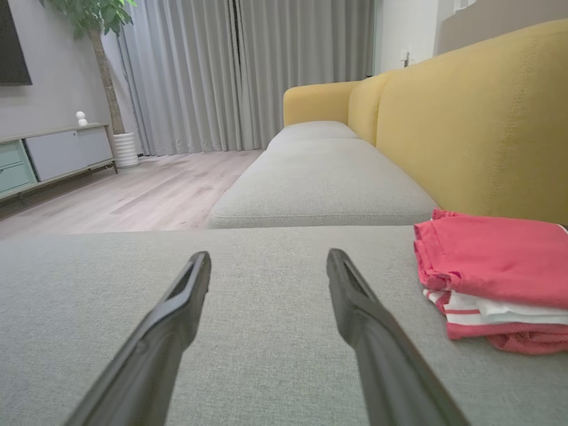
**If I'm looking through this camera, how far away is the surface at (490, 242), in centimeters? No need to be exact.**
approx. 30 centimeters

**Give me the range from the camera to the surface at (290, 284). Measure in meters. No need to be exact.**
approx. 0.31 meters

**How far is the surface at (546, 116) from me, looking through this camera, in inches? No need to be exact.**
approx. 20 inches

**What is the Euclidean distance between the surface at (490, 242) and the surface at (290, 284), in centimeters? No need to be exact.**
approx. 21 centimeters

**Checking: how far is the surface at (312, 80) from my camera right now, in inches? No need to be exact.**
approx. 139 inches

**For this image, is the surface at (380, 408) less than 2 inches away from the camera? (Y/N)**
N

